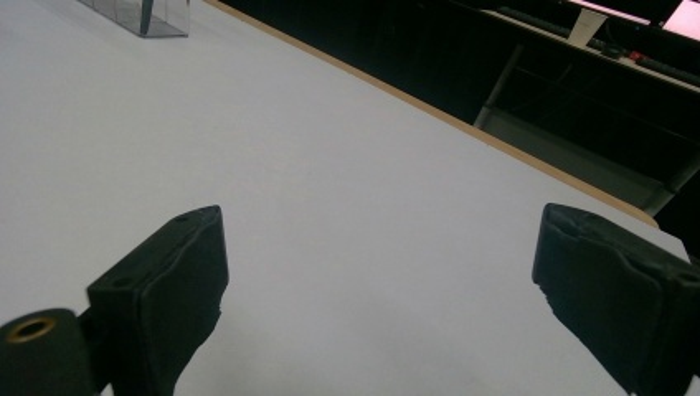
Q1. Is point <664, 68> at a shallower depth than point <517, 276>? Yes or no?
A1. No

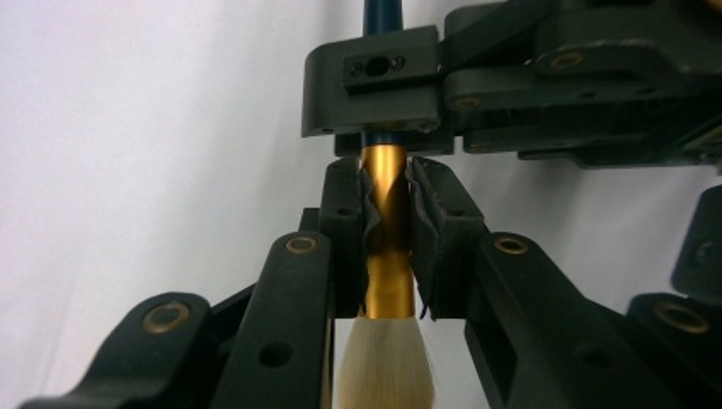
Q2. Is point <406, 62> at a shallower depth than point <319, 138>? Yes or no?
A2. Yes

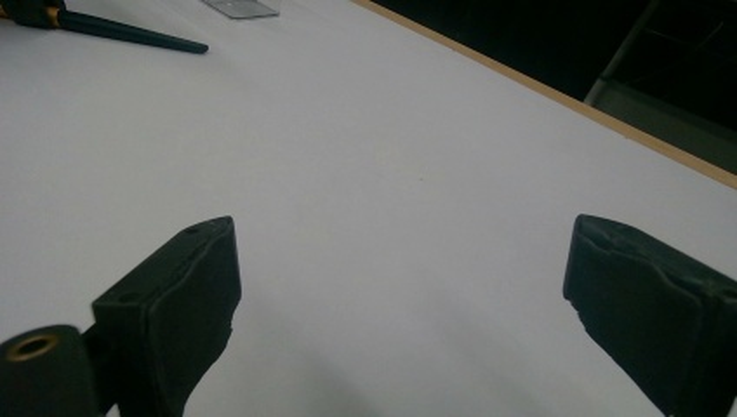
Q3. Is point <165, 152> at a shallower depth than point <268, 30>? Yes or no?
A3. Yes

